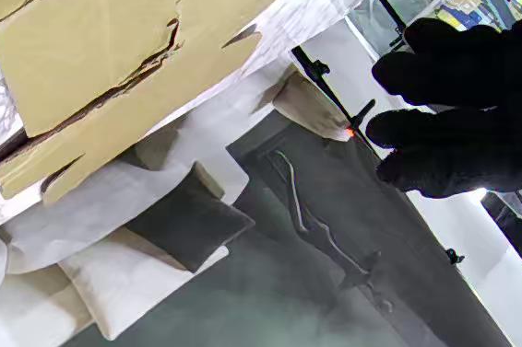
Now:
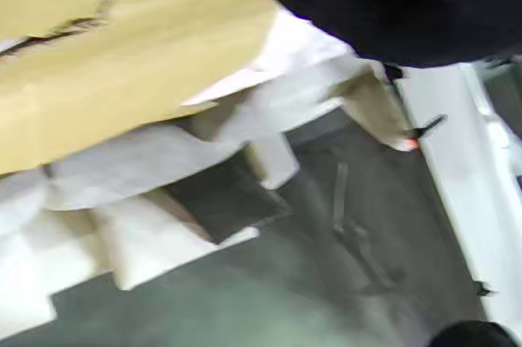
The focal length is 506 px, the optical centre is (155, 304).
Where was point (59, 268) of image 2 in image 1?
[38, 333]
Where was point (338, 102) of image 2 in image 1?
[272, 107]
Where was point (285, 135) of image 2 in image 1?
[229, 149]
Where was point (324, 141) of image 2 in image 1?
[267, 147]
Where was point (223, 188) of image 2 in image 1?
[184, 213]
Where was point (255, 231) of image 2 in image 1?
[226, 249]
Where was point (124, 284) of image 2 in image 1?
[110, 334]
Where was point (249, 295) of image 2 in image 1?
[237, 315]
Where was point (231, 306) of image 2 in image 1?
[221, 331]
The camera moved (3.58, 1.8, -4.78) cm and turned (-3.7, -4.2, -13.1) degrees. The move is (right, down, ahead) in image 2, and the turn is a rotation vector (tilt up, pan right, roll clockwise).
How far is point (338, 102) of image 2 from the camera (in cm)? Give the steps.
In image 1: (272, 107)
Lens distortion: small
Without the rotation = (272, 107) rotated by (3.7, 4.2, 13.1) degrees = (363, 101)
Parallax in x = 363 - 338 = 25 px
Pixels from centre = 363 - 155 = 208 px
Depth = (focal length · move right - pixels from centre · move ahead) / parallax = (506 · 3.58 - 208 · (-4.78)) / 25 = (1811.48 - (-994.24)) / 25 = 2805.72 / 25 = 112.2 cm
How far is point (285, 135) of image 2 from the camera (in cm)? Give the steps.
In image 1: (229, 149)
Lens distortion: small
Without the rotation = (229, 149) rotated by (3.7, 4.2, 13.1) degrees = (308, 136)
Parallax in x = 308 - 285 = 23 px
Pixels from centre = 308 - 155 = 153 px
Depth = (focal length · move right - pixels from centre · move ahead) / parallax = (506 · 3.58 - 153 · (-4.78)) / 23 = (1811.48 - (-731.34)) / 23 = 2542.82 / 23 = 110.6 cm
